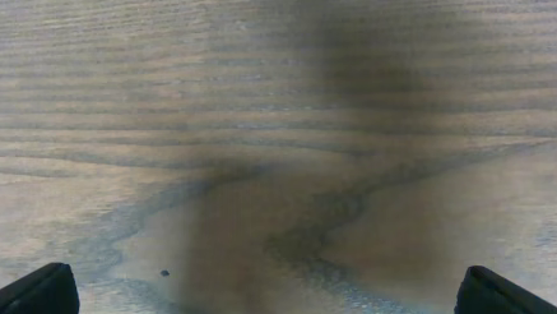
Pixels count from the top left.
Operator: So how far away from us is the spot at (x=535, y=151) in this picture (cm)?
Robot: 16.3 cm.
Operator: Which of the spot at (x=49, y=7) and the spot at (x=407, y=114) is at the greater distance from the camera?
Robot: The spot at (x=49, y=7).
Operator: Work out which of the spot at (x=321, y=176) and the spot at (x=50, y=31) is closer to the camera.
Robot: The spot at (x=321, y=176).
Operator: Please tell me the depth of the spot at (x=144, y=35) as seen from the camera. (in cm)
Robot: 19.4 cm.
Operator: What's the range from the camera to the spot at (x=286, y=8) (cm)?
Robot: 18.8 cm.
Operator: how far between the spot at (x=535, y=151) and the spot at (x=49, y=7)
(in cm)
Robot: 23.4 cm.
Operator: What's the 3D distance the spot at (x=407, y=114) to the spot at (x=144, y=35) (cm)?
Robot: 12.6 cm.
